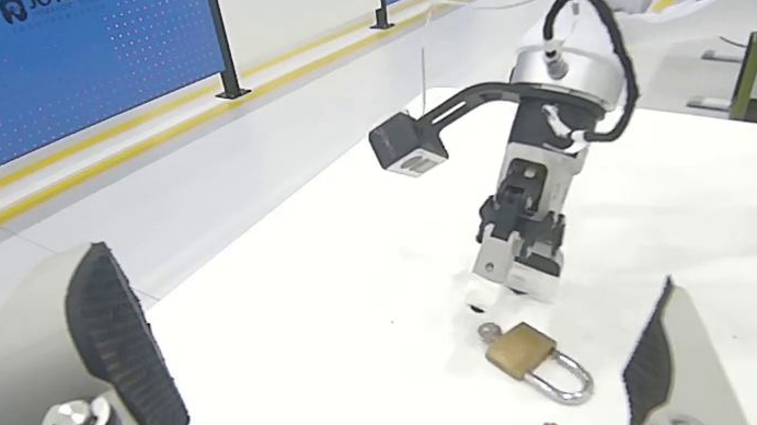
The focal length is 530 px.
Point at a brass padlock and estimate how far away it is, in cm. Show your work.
Location: (522, 349)
Endpoints: (479, 328), (592, 391)
Size in the image = sqrt((592 - 479)^2 + (391 - 328)^2) = 129 px
Actual size ≈ 9.4 cm
Depth = focal length * actual size / size in the image = 530 * 9.4 / 129 = 38.6 cm
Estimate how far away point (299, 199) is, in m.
0.59
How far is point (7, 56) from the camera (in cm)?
176.4
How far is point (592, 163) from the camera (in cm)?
61.6
